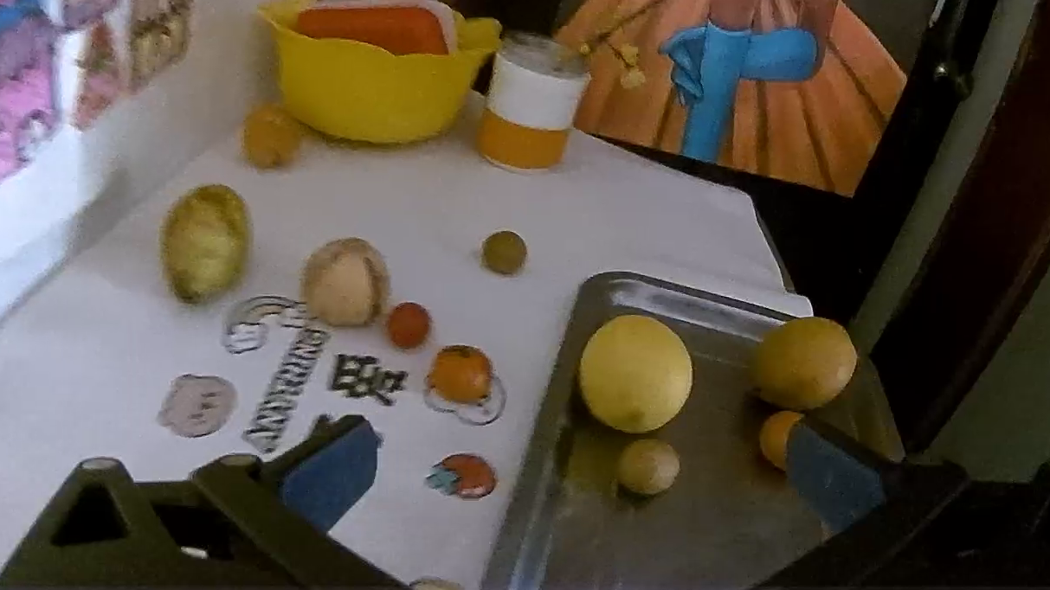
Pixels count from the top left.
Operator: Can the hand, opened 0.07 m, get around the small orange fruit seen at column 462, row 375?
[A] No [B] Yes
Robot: B
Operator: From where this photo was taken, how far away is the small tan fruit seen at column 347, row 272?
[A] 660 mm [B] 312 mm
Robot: B
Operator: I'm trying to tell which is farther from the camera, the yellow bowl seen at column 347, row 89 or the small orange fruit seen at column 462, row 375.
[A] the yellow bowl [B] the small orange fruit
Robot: A
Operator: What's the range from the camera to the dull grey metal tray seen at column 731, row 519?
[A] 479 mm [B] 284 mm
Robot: B
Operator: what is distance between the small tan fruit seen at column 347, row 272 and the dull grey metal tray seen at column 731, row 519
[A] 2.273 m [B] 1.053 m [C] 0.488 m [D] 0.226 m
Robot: D
